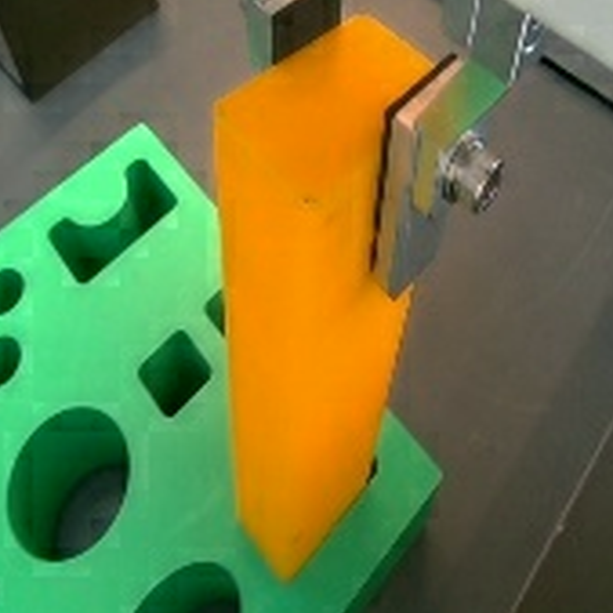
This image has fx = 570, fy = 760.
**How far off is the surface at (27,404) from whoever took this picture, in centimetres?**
The camera is separated from the surface at (27,404) by 26.0cm.

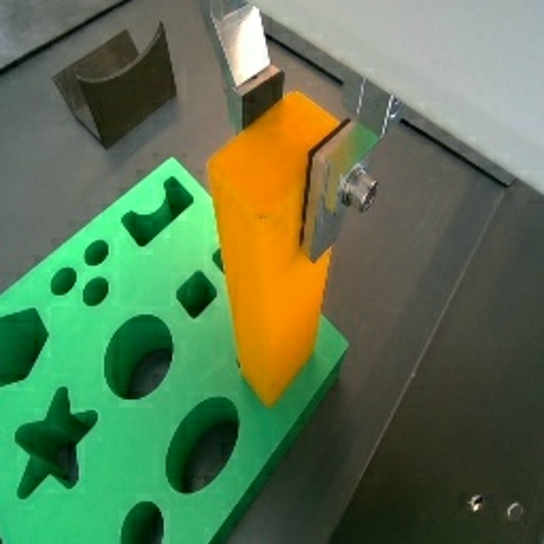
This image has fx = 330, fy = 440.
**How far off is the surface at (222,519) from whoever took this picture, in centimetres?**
The camera is separated from the surface at (222,519) by 20.7cm.

